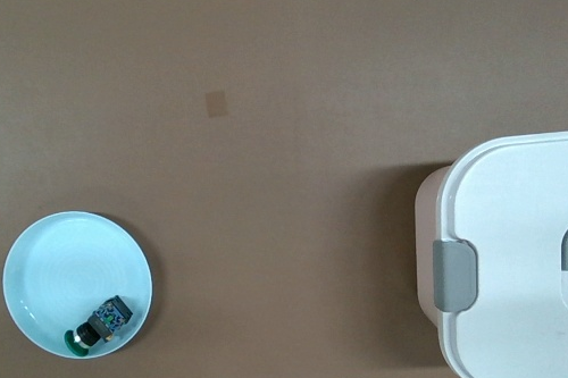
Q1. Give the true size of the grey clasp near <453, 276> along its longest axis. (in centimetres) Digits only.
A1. 6.6

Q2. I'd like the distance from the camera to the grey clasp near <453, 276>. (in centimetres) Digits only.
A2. 39.3

